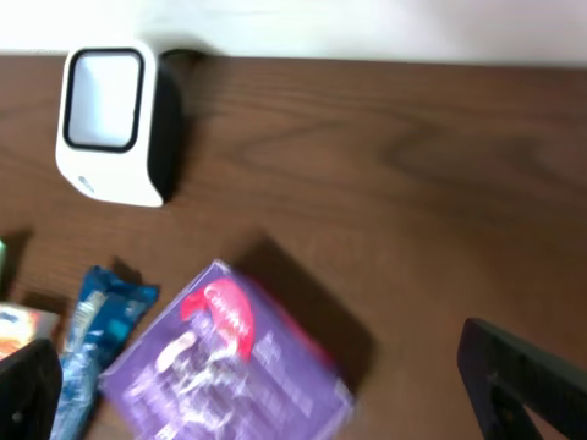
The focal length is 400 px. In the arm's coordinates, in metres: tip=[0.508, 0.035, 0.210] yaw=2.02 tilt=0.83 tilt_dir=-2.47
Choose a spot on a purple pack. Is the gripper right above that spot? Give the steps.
Purple pack: at (221, 374)
Where the gripper would land: (306, 372)
Offset right in the picture ≈ -0.050 m
Offset up in the picture ≈ -0.002 m
Picture right, in the arm's axes = (cos(yaw), sin(yaw)) = (cos(2.02), sin(2.02)) = (-0.434, 0.901)
Picture up, in the arm's axes = (-sin(yaw), cos(yaw)) = (-0.901, -0.434)
Move = offset right * picture right + offset up * picture up = -0.050 * (-0.434, 0.901) + (-0.002) * (-0.901, -0.434) = (0.024, -0.044) m
Target = tip + move = (0.508, 0.035) + (0.024, -0.044) = (0.532, -0.009) m
Length of the move = sqrt(0.024^2 + (-0.044)^2) = 0.050 m
Lined up (within 0.02 m)? 0.050 >= 0.02, so no
